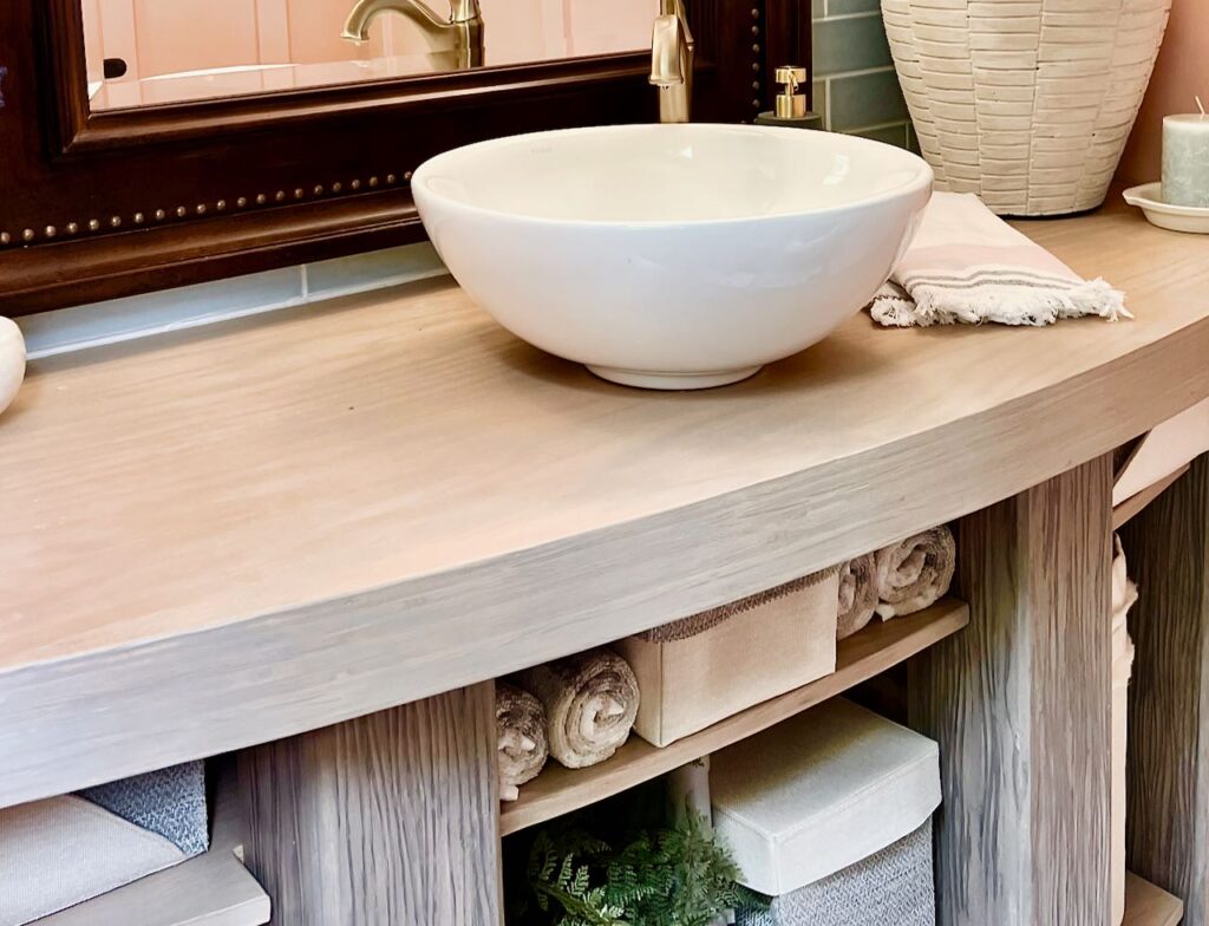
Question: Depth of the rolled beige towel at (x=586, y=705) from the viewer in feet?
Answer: Approx. 5.4 ft

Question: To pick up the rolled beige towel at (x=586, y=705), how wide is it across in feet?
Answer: Approx. 0.3 ft

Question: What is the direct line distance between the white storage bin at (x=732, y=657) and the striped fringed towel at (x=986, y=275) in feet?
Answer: Approx. 1.4 ft

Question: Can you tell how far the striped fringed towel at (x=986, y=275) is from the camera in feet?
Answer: Approx. 6.3 ft

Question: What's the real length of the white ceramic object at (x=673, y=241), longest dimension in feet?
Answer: Approx. 1.2 ft

